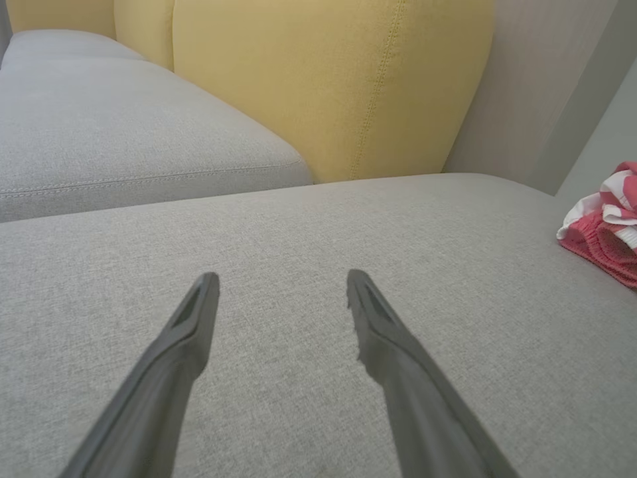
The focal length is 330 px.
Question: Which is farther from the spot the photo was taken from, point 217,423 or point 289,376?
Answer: point 289,376

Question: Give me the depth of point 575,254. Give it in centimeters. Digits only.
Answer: 36.2

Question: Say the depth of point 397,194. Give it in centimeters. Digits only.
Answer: 42.1

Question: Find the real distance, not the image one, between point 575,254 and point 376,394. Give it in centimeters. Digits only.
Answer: 31.4

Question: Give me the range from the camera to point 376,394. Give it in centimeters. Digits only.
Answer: 16.8

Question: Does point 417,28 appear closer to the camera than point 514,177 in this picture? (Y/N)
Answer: Y.

